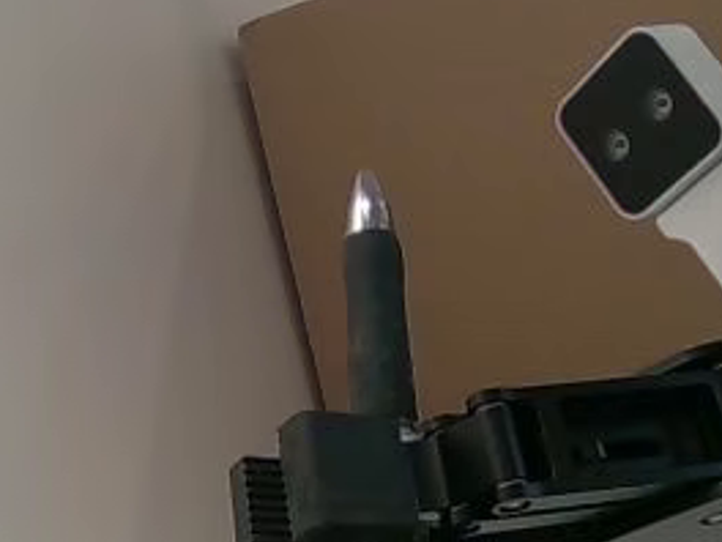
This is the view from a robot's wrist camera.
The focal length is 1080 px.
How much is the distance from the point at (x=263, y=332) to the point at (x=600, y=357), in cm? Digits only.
29.4
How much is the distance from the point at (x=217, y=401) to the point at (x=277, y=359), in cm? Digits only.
11.8
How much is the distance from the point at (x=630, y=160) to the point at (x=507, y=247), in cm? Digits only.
62.6
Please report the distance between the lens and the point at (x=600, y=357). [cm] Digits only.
91.1
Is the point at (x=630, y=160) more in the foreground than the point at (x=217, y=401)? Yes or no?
Yes.
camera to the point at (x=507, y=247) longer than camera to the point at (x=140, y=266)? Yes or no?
Yes.
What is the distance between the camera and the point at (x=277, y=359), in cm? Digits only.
98.5
